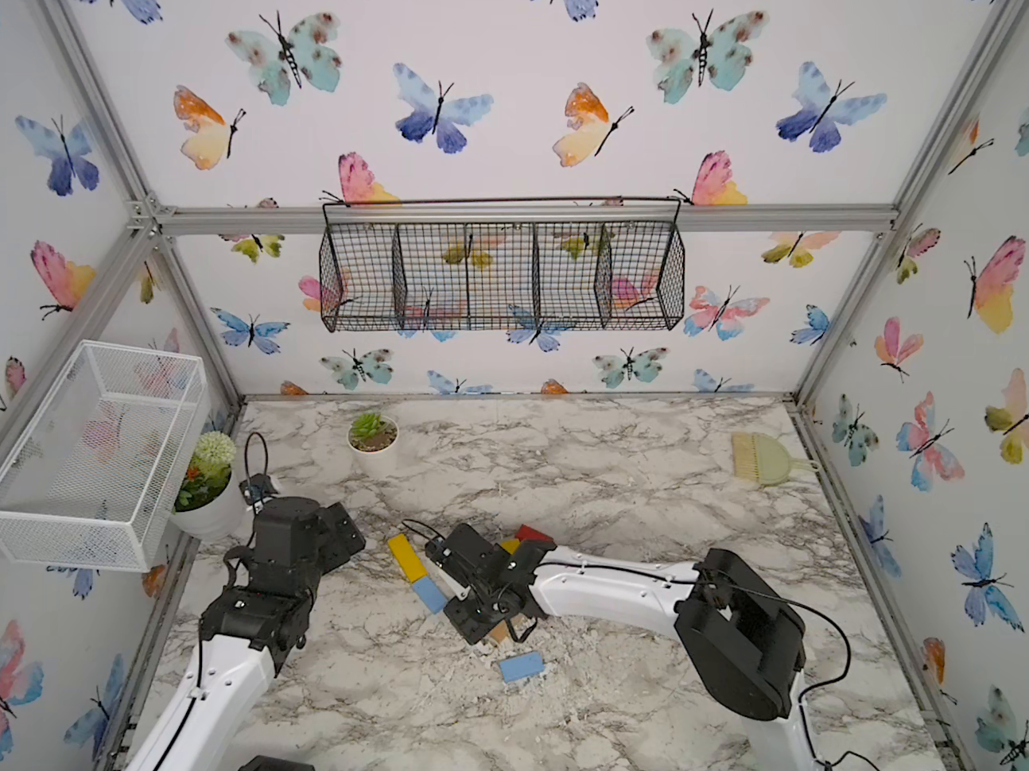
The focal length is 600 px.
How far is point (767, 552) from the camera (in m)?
1.010
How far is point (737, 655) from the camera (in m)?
0.498
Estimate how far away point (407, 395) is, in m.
1.267
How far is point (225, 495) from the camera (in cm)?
93.9
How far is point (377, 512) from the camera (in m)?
1.058
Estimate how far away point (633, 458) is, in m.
1.138
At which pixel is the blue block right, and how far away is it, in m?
(526, 664), 0.880 m
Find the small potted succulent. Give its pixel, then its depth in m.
(372, 437), 1.056 m
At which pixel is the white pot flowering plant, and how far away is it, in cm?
(209, 498), 95.9 cm
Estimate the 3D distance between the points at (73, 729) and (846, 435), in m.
1.347
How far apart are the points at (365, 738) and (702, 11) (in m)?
1.057
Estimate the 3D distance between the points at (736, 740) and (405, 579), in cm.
53.4
